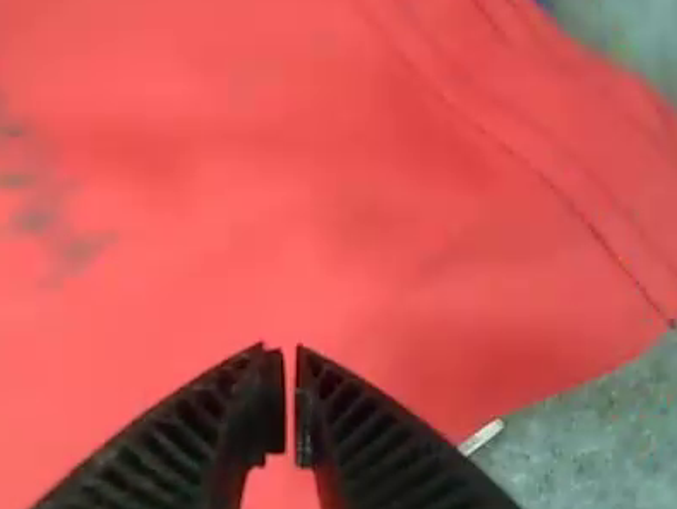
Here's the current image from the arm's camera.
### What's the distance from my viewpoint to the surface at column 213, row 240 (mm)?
176 mm.

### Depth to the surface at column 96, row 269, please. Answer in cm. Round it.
18 cm.

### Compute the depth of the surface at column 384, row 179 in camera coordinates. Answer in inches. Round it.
7 in.

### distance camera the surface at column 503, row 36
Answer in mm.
169 mm.

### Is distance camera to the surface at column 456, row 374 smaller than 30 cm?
Yes.

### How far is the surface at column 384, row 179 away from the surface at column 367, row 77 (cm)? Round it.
2 cm.

